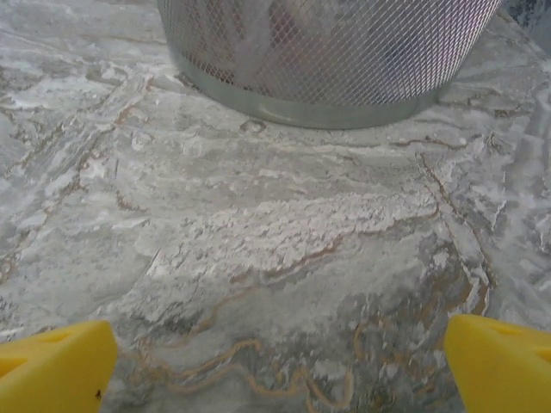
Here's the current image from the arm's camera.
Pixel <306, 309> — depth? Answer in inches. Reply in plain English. Seen from the camera, pixel <306, 309> lies at a depth of 5.3 in.
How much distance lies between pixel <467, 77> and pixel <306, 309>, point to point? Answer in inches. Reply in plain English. Going straight from pixel <467, 77> to pixel <306, 309> covers 8.2 in.
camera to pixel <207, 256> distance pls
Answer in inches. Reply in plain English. The estimated depth of pixel <207, 256> from the camera is 5.7 in.
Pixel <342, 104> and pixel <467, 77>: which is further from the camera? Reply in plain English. Between pixel <342, 104> and pixel <467, 77>, the one lying at greater depth is pixel <467, 77>.
